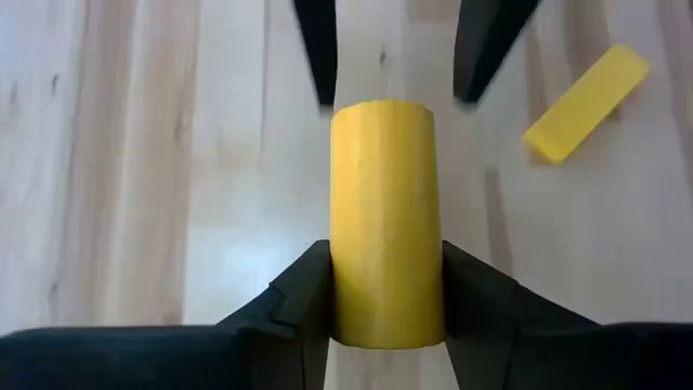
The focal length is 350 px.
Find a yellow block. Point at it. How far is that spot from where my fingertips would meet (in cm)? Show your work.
Where the fingertips would meet: pixel (382, 260), depth ~ 11.0 cm
Yellow block: pixel (386, 248), depth ~ 8.3 cm
Forward = object depth - fingertip depth = 8.3 - 11.0 = -2.7 cm
Right of the fingertips ~ -0.1 cm
Down from the fingertips ~ -0.7 cm
Distance = sqrt(forward**2 + right**2 + down**2) = sqrt((-2.7)**2 + (-0.1)**2 + (-0.7)**2) = 2.8 cm
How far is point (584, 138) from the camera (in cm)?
19.5
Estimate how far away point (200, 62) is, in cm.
22.7
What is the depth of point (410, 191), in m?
0.09
